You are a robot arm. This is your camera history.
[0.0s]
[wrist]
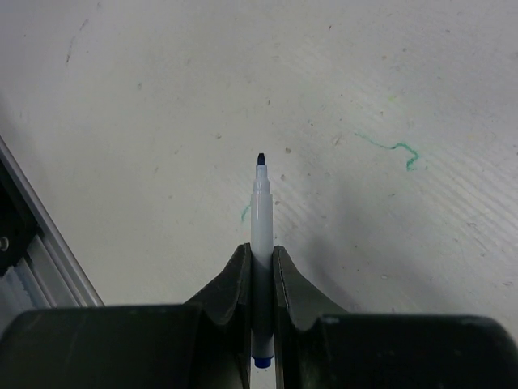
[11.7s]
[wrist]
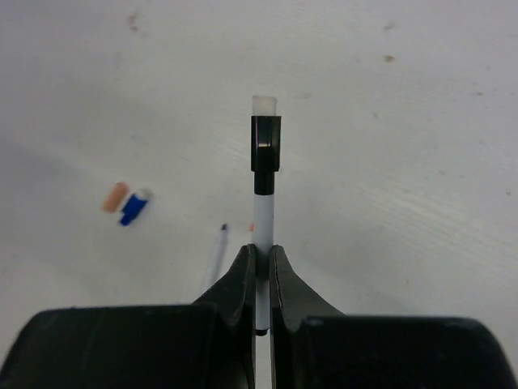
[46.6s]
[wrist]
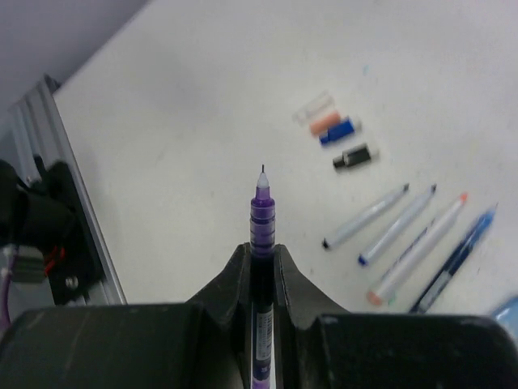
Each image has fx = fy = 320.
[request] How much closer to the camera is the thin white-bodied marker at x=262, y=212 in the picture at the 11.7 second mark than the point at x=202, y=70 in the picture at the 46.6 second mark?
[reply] 266 mm
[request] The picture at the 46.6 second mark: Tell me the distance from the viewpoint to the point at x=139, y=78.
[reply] About 446 mm
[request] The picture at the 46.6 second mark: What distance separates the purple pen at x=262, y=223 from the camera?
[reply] About 117 mm
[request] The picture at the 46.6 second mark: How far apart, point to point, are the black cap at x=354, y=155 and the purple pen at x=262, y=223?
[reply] About 193 mm
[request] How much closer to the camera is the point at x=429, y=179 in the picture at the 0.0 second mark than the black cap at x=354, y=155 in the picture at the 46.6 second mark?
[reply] 129 mm
